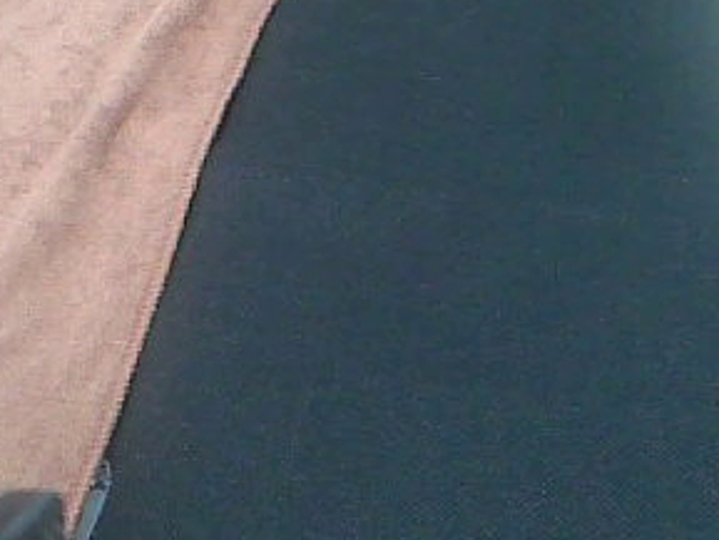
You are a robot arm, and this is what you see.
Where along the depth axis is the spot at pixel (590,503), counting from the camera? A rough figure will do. ~38 centimeters.
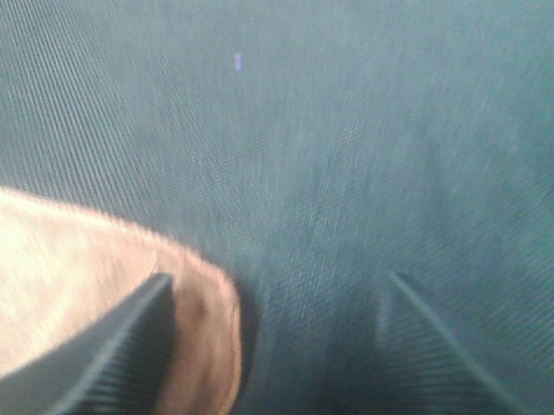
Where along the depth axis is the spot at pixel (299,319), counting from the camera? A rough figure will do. ~12 centimeters.
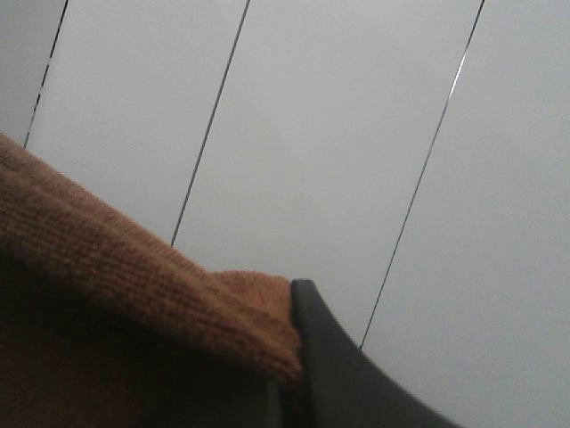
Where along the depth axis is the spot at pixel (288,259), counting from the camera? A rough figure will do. ~78 centimeters.
